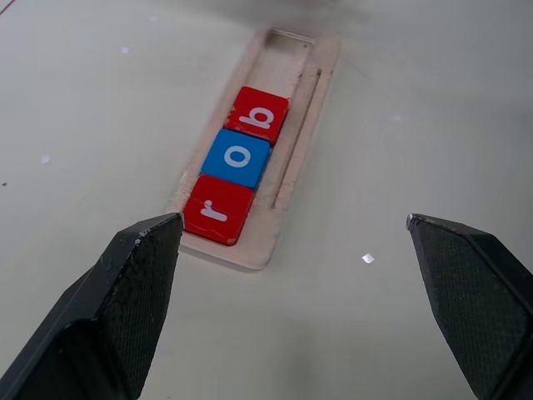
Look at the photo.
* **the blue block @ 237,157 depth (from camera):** 18.0 centimetres
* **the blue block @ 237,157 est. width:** 3.1 centimetres
